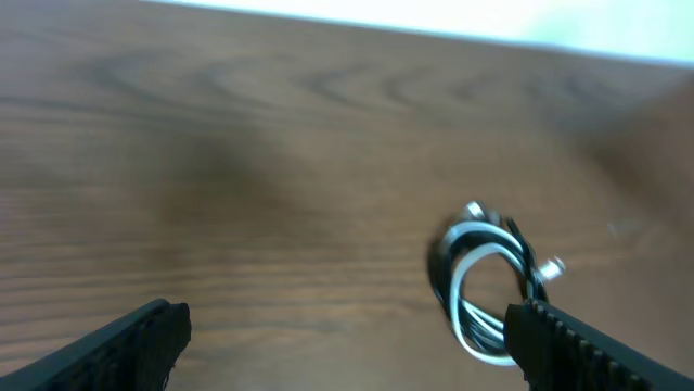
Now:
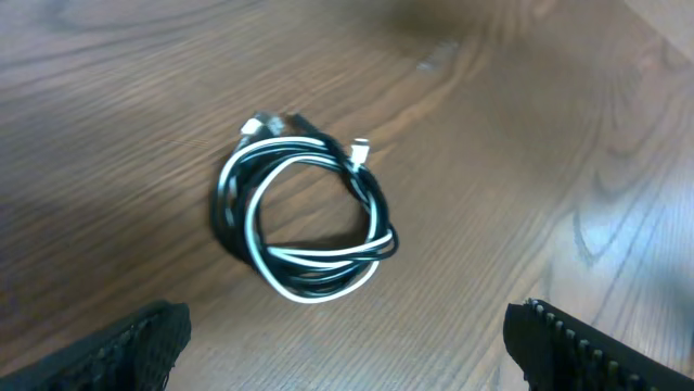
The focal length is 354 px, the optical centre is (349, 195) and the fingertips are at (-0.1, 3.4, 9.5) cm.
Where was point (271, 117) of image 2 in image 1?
[491, 209]
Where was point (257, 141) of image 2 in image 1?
[478, 221]
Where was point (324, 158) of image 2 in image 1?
[517, 258]
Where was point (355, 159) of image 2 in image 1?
[544, 271]
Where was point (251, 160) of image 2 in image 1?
[472, 234]
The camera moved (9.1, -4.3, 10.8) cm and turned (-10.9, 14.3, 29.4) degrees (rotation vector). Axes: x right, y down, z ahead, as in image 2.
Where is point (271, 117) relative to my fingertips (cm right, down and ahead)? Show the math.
Same point in image 1: (491, 209)
Lens distortion: small
With the camera's turn undone = (491, 209) rotated by (10.9, -14.3, -29.4) degrees = (374, 97)
Disparity in x = 374 - 271 = 103 px
Pixels from centre = 374 - 349 = 25 px
Depth = (focal length * move right - pixels from centre * move ahead) / disparity = (354 * 9.1 - 25 * 10.8) / 103 = (3221.4 - 270) / 103 = 2951.4 / 103 = 28.7 cm
Right of the camera = (x - centre x) * depth / focal length = (271 - 349) * 28.7 / 354 = -6.3 cm
Down from the camera = (y - centre y) * depth / focal length = (117 - 195) * 28.7 / 354 = -6.3 cm
Offset = (right, down, depth) - fingertips = (-6.3, -6.3, 28.7) - (-0.1, 3.4, 9.5) = (-6.2, -9.7, 19.2) cm
Between the fingers? no
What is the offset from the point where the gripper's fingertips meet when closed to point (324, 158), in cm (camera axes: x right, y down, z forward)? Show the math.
Same point in image 1: (517, 258)
Lens distortion: small
With the camera's turn undone = (517, 258) rotated by (10.9, -14.3, -29.4) degrees = (414, 128)
Disparity in x = 414 - 324 = 90 px
Pixels from centre = 414 - 349 = 65 px
Depth = (focal length * move right - pixels from centre * move ahead) / disparity = (354 * 9.1 - 65 * 10.8) / 90 = (3221.4 - 702) / 90 = 2519.4 / 90 = 28.0 cm
Right of the camera = (x - centre x) * depth / focal length = (324 - 349) * 28.0 / 354 = -2.0 cm
Down from the camera = (y - centre y) * depth / focal length = (158 - 195) * 28.0 / 354 = -2.9 cm
Offset = (right, down, depth) - fingertips = (-2.0, -2.9, 28.0) - (-0.1, 3.4, 9.5) = (-1.9, -6.3, 18.5) cm
Between the fingers? no
